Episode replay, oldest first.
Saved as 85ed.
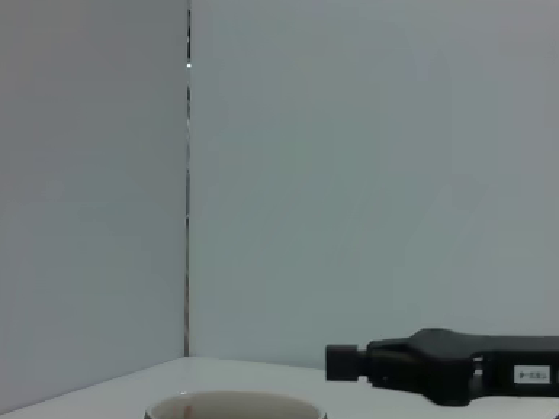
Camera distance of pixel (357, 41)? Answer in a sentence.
Measured from the camera, pixel (357, 41) is 86.1 cm away.
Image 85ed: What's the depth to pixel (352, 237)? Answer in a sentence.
The estimated depth of pixel (352, 237) from the camera is 86.9 cm.
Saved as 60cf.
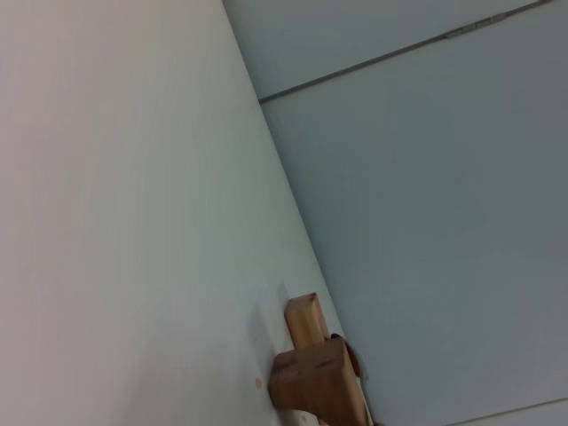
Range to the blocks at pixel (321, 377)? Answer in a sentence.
The blocks at pixel (321, 377) are at a depth of 18.7 cm.
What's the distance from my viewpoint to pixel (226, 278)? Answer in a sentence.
The z-distance from the camera to pixel (226, 278) is 19.2 cm.
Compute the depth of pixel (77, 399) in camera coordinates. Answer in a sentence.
From the look of it, pixel (77, 399) is 8.9 cm from the camera.
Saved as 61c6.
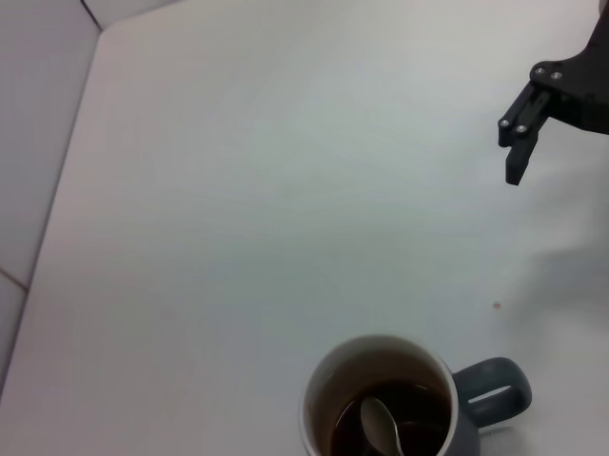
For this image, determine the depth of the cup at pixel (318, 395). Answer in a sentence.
From the viewpoint of this photo, the cup at pixel (318, 395) is 31.2 cm away.
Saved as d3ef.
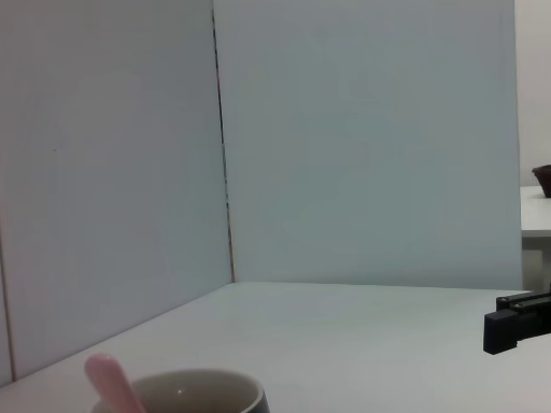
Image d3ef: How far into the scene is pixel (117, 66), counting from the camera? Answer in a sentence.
Looking through the camera, pixel (117, 66) is about 71.1 cm away.
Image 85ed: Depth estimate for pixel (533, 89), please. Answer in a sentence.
The z-distance from the camera to pixel (533, 89) is 80.9 cm.
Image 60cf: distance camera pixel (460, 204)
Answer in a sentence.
Measured from the camera, pixel (460, 204) is 49.1 cm away.
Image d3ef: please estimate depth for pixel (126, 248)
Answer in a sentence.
Measured from the camera, pixel (126, 248) is 72.4 cm away.
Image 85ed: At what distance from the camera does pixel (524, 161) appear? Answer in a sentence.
From the look of it, pixel (524, 161) is 81.4 cm from the camera.
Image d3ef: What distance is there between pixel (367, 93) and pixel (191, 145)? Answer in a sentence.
The actual distance between pixel (367, 93) and pixel (191, 145) is close to 23.3 cm.
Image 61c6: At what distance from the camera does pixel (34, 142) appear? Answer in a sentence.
The distance between the lens and pixel (34, 142) is 57.0 cm.
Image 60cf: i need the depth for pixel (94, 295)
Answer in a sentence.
From the lens, pixel (94, 295) is about 10.3 cm away.
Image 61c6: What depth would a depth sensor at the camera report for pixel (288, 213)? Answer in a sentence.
In camera coordinates, pixel (288, 213) has a depth of 48.5 cm.
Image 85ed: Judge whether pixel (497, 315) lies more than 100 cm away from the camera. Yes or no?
no
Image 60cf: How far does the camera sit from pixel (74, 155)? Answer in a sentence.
The range from the camera to pixel (74, 155) is 11.4 cm.
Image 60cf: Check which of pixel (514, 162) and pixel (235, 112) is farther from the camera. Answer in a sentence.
Of pixel (514, 162) and pixel (235, 112), the more remote from the camera is pixel (514, 162).
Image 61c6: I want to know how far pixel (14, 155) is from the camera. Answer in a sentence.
The camera sees pixel (14, 155) at a depth of 53.8 cm.
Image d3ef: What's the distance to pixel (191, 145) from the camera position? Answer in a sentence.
In camera coordinates, pixel (191, 145) has a depth of 83.3 cm.
